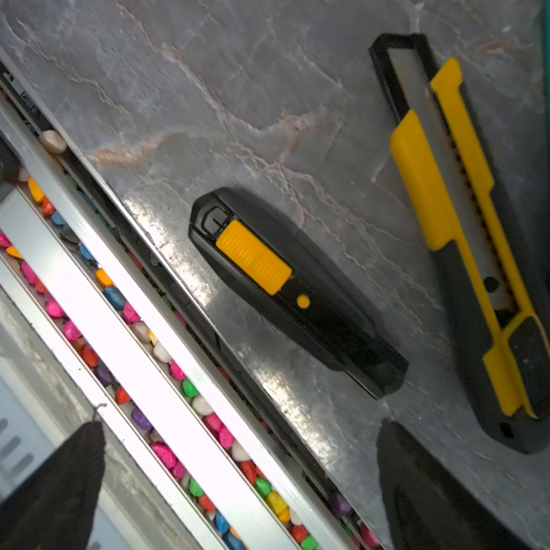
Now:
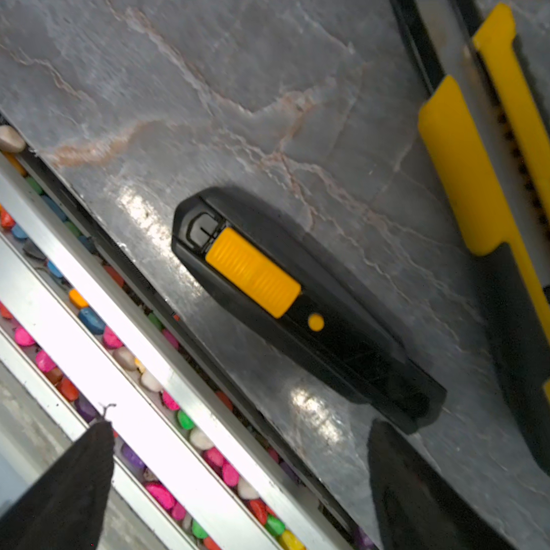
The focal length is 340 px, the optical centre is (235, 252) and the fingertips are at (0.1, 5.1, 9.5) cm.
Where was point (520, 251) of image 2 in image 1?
[465, 248]
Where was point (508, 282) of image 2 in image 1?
[454, 271]
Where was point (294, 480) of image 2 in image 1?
[282, 449]
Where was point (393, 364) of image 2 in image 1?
[365, 339]
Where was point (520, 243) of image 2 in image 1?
[465, 241]
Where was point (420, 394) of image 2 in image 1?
[387, 365]
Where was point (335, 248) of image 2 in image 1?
[322, 243]
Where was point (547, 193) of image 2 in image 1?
[486, 203]
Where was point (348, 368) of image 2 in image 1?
[329, 341]
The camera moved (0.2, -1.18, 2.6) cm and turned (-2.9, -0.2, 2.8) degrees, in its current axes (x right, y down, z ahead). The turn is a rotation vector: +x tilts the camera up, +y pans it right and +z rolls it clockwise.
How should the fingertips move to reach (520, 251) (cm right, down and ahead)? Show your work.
Match in image 1: (465, 248)
Lens distortion: small
Corrected for the turn = (465, 248) rotated by (2.9, 0.2, -2.8) degrees = (466, 219)
Shift in x = 466 - 520 = -54 px
Pixels from centre = 466 - 235 = 231 px
Depth = (focal length · move right - pixels from centre · move ahead) / shift = (340 · 0.2 - 231 · 2.6) / (-54) = (68 - 600.6) / (-54) = -532.6 / (-54) = 9.9 cm
Right of the camera = (x - centre x) · depth / focal length = (520 - 235) · 9.9 / 340 = 8.3 cm
Down from the camera = (y - centre y) · depth / focal length = (251 - 252) · 9.9 / 340 = 0.0 cm
From the fingertips = (right, down, depth) - fingertips = (8.3, 0.0, 9.9) - (0.1, 5.1, 9.5) = (8.2, -5.1, 0.4) cm
Would closing now pinch that exact spot? no
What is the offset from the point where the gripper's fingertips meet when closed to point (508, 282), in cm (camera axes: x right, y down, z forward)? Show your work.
Match in image 1: (454, 271)
Lens distortion: small
Corrected for the turn = (454, 271) rotated by (2.9, 0.2, -2.8) degrees = (456, 243)
Shift in x = 456 - 508 = -52 px
Pixels from centre = 456 - 235 = 221 px
Depth = (focal length · move right - pixels from centre · move ahead) / shift = (340 · 0.2 - 221 · 2.6) / (-52) = (68 - 574.6) / (-52) = -506.6 / (-52) = 9.7 cm
Right of the camera = (x - centre x) · depth / focal length = (508 - 235) · 9.7 / 340 = 7.8 cm
Down from the camera = (y - centre y) · depth / focal length = (282 - 252) · 9.7 / 340 = 0.9 cm
From the fingertips = (right, down, depth) - fingertips = (7.8, 0.9, 9.7) - (0.1, 5.1, 9.5) = (7.7, -4.2, 0.2) cm
Would closing now pinch that exact spot? no
